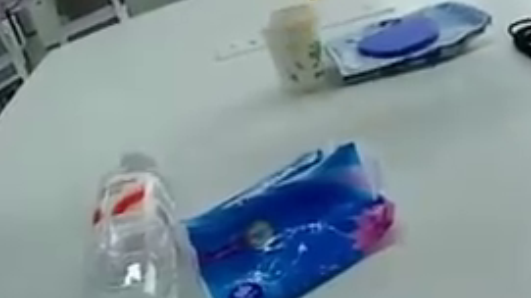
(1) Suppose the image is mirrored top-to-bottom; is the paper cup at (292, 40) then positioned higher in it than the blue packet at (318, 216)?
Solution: no
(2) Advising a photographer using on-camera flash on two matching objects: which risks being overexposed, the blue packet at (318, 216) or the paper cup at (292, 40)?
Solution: the blue packet
